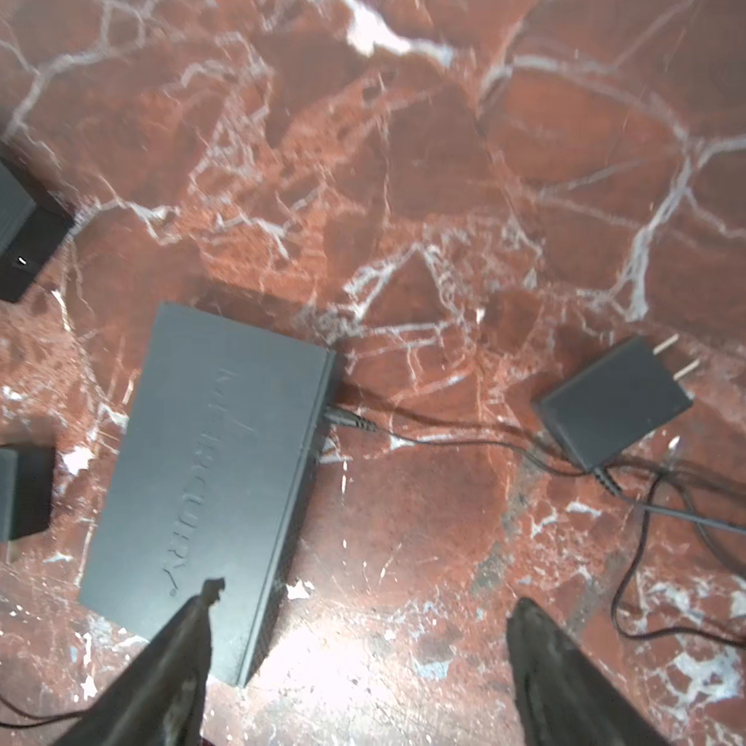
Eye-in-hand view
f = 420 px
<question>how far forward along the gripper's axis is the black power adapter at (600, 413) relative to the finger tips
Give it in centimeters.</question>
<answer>8.8</answer>
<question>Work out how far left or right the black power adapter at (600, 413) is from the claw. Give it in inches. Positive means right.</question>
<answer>+4.1</answer>
